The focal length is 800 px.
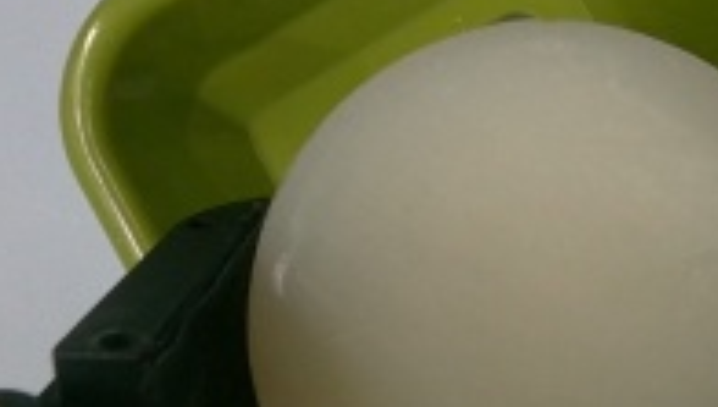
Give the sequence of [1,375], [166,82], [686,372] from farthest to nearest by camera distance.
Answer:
[1,375]
[166,82]
[686,372]

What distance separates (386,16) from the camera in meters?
0.126

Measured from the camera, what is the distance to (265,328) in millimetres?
77

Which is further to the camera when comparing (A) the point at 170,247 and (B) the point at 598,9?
(B) the point at 598,9

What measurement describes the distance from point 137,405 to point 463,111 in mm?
37

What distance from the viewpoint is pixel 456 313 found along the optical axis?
2.77 inches

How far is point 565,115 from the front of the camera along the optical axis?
0.069 m

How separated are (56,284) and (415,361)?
0.097m

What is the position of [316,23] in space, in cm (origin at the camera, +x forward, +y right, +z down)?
(12.4, -0.6, -2.8)

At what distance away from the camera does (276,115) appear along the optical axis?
0.132 meters

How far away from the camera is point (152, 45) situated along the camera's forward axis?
4.43 inches

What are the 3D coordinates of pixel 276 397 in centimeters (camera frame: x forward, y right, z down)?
(7.7, -0.7, 1.8)

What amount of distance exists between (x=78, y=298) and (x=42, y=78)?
4.0cm

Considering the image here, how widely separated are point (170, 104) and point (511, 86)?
0.209 feet

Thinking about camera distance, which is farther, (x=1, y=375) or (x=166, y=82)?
(x=1, y=375)

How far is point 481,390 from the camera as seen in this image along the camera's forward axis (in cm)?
6.9

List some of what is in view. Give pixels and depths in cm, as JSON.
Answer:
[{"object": "green tray", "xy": [141, 82], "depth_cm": 11.5}, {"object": "white ball", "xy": [554, 317], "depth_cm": 6.8}]

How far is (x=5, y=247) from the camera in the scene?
0.151m
